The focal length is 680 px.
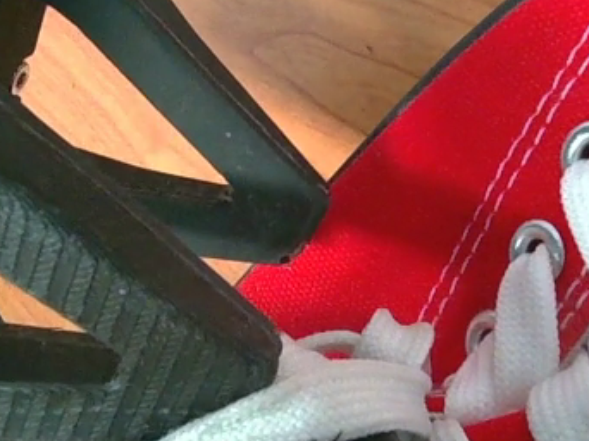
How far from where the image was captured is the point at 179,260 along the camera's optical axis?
7.0 centimetres

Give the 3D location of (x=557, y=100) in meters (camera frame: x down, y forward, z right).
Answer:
(-0.017, 0.095, 0.038)

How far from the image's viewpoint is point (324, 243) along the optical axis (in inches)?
4.75

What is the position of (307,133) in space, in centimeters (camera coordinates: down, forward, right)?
(-2.1, 15.9, 0.3)

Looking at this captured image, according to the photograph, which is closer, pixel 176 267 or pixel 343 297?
pixel 176 267

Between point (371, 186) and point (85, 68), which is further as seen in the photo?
point (85, 68)

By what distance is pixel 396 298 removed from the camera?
0.113 m

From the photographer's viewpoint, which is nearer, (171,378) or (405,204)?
(171,378)

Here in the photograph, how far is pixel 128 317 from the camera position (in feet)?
0.217

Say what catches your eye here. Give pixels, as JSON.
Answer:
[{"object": "white flat laces", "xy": [278, 409]}]

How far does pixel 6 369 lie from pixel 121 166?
0.052 meters

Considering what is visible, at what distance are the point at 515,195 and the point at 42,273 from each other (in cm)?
6.8

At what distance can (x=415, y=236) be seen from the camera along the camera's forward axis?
0.111 m

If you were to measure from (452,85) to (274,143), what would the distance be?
0.030 metres

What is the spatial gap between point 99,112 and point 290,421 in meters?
0.156

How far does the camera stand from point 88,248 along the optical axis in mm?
62

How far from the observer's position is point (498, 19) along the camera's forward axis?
103 mm

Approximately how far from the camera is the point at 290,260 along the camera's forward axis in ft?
0.379
